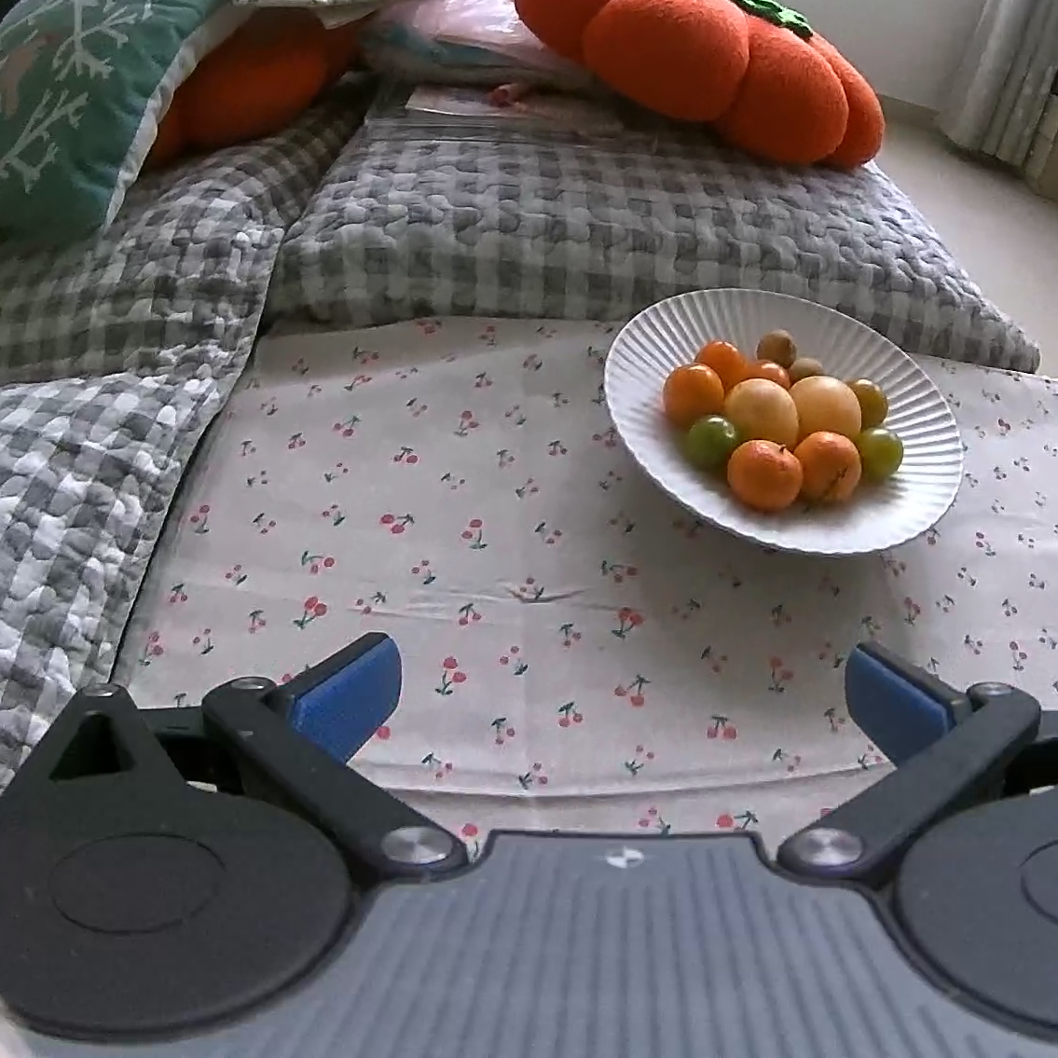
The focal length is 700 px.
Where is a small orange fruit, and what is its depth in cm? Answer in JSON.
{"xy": [765, 474], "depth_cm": 33.5}
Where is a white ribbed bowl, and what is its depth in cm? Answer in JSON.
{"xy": [889, 513], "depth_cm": 35.0}
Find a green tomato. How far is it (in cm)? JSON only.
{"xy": [714, 437], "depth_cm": 35.3}
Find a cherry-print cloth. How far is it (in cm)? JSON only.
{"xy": [610, 664], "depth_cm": 31.3}
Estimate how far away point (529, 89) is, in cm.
57.0
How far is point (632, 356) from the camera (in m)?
0.395
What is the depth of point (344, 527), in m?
0.341
